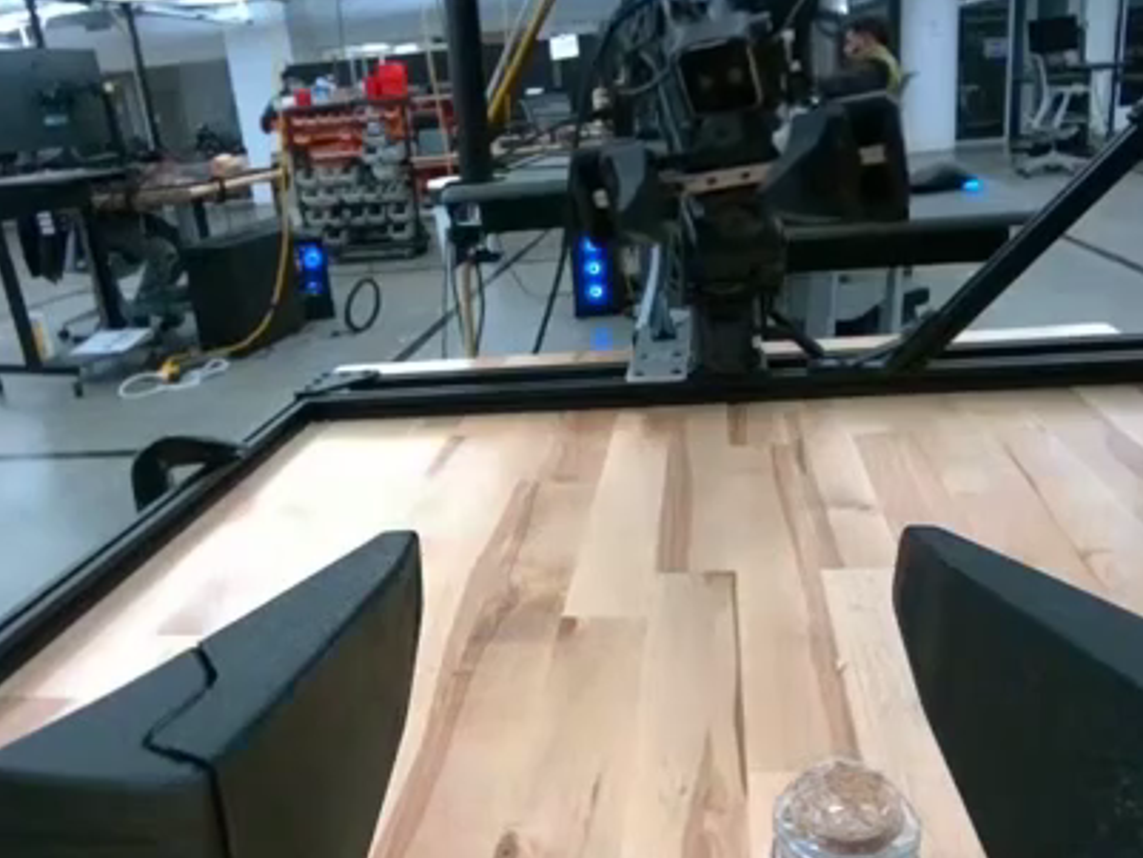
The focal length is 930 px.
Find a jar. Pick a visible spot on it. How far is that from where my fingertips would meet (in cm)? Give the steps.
Where the fingertips would meet: pixel (661, 566), depth ~ 11.0 cm
Jar: pixel (839, 839), depth ~ 24.8 cm
Ahead = object depth - fingertip depth = 24.8 - 11.0 = 13.8 cm
Right of the fingertips ~ 6.1 cm
Down from the fingertips ~ 9.8 cm
Straight-line distance = sqrt(ahead**2 + right**2 + down**2) = sqrt(13.8**2 + 6.1**2 + 9.8**2) = 18.0 cm
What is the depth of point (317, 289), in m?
4.962
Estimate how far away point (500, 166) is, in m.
1.398
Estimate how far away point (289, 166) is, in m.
4.988
